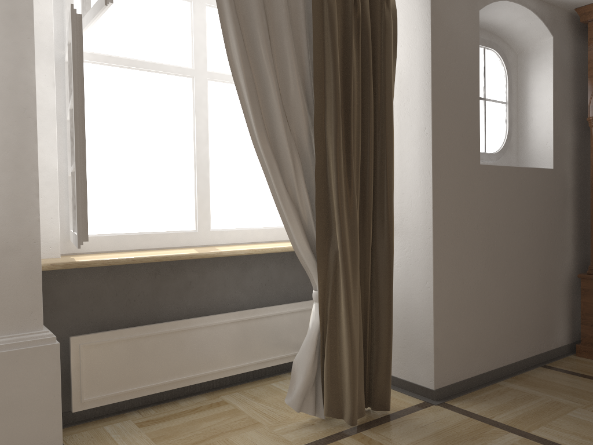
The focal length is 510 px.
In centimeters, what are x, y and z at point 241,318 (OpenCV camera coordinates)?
(-31, 54, 289)

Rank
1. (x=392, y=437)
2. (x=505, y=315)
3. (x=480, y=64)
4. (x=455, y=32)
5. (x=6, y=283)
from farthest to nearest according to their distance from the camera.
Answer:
(x=480, y=64), (x=505, y=315), (x=455, y=32), (x=392, y=437), (x=6, y=283)

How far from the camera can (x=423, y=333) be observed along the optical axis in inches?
107

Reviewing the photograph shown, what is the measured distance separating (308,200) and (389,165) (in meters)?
0.48

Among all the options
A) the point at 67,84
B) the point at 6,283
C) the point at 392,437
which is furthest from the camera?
the point at 67,84

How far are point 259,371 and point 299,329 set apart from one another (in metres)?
0.35

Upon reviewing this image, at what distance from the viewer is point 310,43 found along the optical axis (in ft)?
7.80

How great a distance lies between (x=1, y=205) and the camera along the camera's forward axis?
1968 millimetres

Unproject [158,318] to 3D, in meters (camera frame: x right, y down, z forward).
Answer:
(-0.73, 0.51, 2.72)

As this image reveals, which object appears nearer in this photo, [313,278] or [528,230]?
[313,278]

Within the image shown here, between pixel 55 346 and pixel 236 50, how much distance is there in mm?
1403

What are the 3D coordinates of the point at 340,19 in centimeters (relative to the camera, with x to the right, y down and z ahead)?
(21, -95, 241)

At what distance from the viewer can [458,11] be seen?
108 inches

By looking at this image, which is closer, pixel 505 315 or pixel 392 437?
pixel 392 437

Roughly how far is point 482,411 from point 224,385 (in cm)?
140

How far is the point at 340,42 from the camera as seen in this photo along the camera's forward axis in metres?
2.42

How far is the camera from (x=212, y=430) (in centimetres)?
237

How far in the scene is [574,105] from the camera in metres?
3.51

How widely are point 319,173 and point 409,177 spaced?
0.65 metres

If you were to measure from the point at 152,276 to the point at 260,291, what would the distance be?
2.24 ft

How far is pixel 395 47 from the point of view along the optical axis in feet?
8.61

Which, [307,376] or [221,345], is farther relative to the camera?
[221,345]

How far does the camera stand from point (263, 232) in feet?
10.6
